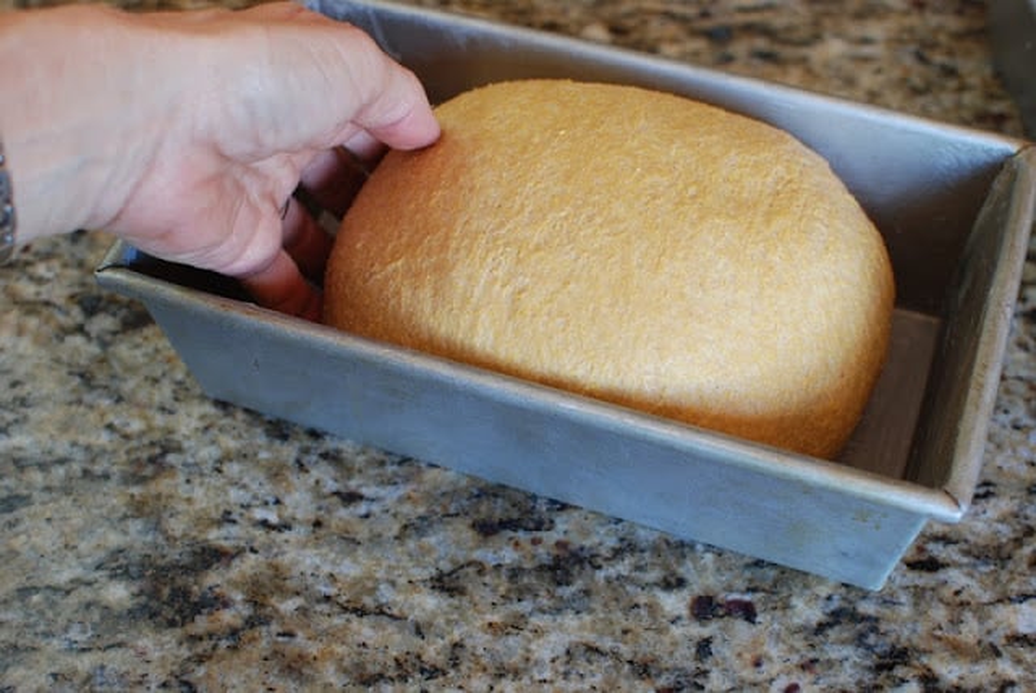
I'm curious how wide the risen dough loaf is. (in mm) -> 93 mm
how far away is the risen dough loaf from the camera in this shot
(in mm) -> 492 mm
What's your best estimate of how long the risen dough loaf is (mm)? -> 165 mm
